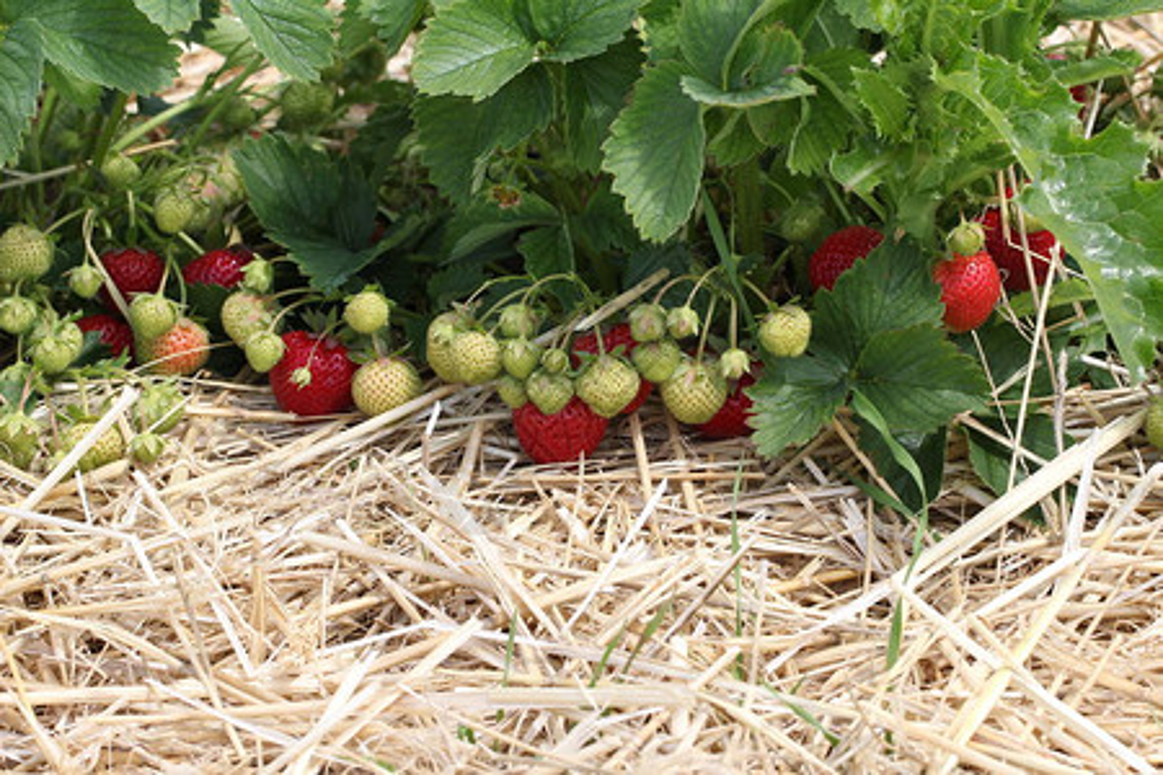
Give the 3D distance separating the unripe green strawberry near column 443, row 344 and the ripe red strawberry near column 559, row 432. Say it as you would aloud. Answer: six centimetres
